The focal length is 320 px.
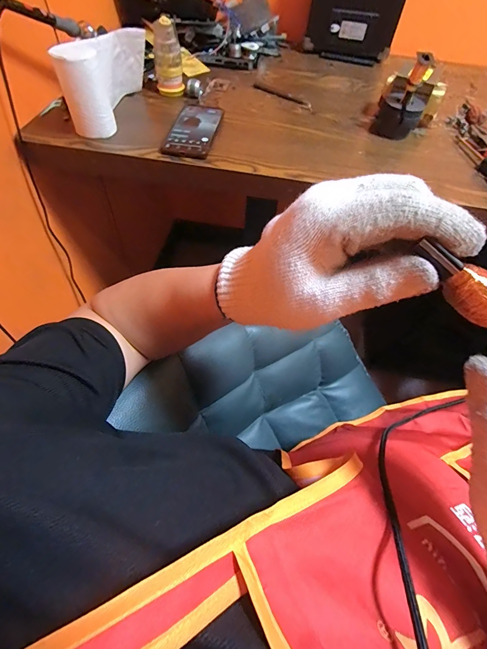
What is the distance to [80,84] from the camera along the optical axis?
464mm

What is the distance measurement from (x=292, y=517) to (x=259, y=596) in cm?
4.8

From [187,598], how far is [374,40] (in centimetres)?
105.6

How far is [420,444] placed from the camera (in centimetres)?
34.9

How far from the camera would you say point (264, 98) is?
0.641m

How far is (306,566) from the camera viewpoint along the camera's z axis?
7.68 inches

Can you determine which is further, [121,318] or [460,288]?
[121,318]

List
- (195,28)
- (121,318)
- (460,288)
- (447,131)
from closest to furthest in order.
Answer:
(460,288) → (121,318) → (447,131) → (195,28)

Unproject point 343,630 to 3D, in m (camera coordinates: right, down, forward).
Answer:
(0.054, 0.167, 0.176)

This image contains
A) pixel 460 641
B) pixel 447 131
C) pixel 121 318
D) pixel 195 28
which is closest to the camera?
pixel 460 641

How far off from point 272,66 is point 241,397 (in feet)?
2.449

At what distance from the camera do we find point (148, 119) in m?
0.613

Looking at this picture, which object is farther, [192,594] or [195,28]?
[195,28]

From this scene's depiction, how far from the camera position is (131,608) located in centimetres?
13.7

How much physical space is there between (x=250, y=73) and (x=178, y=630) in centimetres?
89.7

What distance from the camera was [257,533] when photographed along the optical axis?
0.626 ft

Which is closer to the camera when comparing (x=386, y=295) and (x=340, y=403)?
(x=386, y=295)

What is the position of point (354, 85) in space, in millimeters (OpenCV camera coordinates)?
(241, -520, 701)

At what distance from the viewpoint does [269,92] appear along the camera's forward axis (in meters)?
0.657

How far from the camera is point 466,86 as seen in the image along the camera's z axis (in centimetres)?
73.8

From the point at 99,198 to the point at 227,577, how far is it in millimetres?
732

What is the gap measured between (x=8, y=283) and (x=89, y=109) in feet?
1.099

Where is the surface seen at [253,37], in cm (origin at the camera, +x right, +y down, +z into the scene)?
(2.4, -68.6, 77.0)
